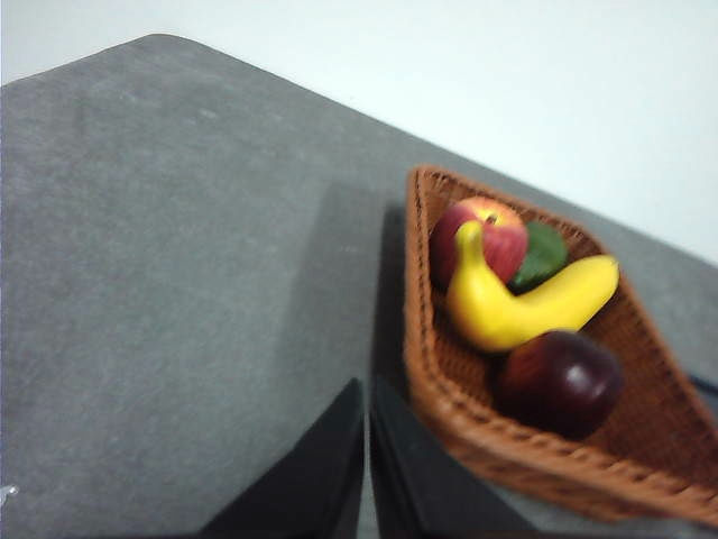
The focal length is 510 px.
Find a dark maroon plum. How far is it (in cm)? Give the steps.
Pixel: (558, 383)
Endpoints: (504, 357), (613, 407)
Span in the image = sqrt((613 - 504)^2 + (407 - 357)^2) = 120 px
Actual span: about 6.7 cm
Depth = focal length * actual span / span in the image = 510 * 6.7 / 120 = 28.5 cm
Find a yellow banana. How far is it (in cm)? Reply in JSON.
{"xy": [505, 304], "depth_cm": 31.6}
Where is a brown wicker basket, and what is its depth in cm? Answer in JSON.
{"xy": [526, 466], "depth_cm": 24.5}
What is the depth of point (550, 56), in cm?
65.0
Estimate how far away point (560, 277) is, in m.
0.39
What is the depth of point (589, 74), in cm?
66.1
